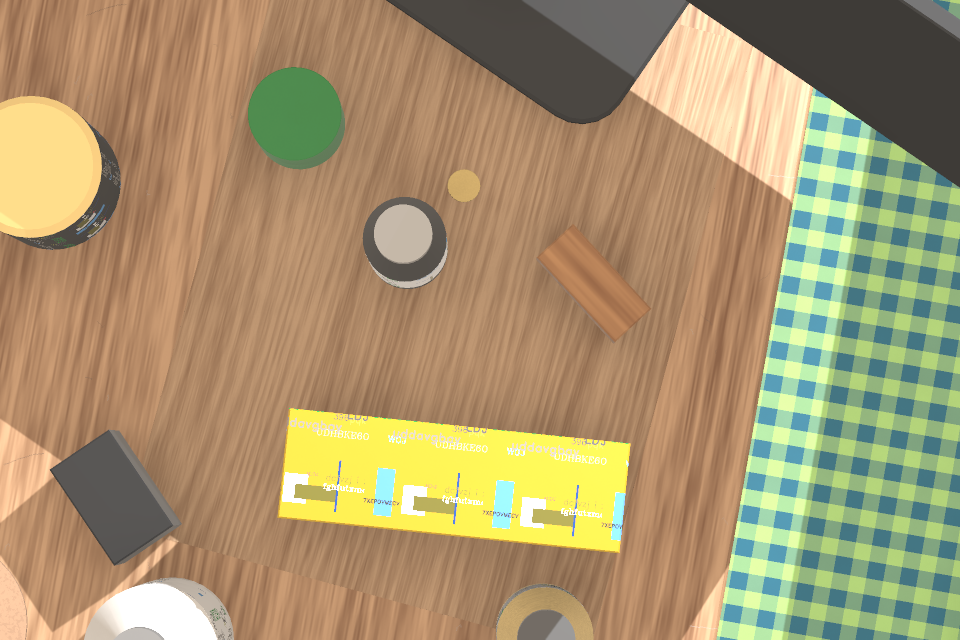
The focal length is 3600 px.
(1) What's the distance between point column 7, row 618 and the cylinder at column 296, row 118?
A) 0.15 metres B) 0.68 metres C) 0.32 metres D) 0.07 metres
Solution: C
(2) How far off is the block at column 593, row 283 from whoever took this picture?
A) 1.96 metres B) 3.24 metres
Solution: A
(3) What is the distance between the camera and the coin at column 463, row 185?
A) 1.98 metres B) 1.02 metres
Solution: A
(4) Is the distance from the camera to point column 870, row 392 smaller than the distance from the camera to the cylinder at column 296, row 118?
A) No B) Yes
Solution: A
